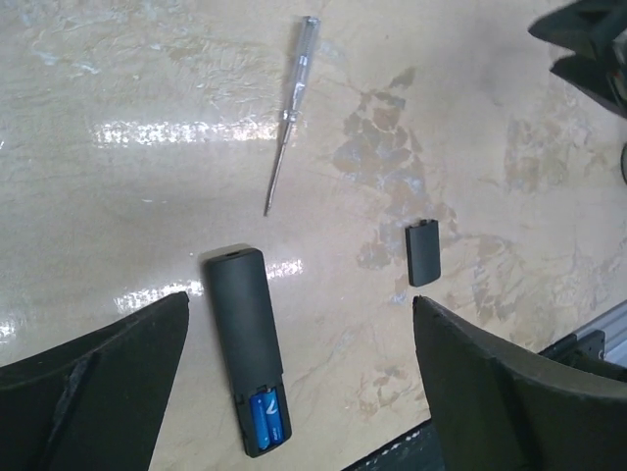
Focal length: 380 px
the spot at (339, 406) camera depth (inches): 12.7
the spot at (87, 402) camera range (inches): 3.2
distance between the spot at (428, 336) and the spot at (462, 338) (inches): 1.1
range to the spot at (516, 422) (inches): 2.8
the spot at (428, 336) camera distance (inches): 4.9
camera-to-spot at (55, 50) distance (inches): 7.5
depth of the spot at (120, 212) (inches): 8.5
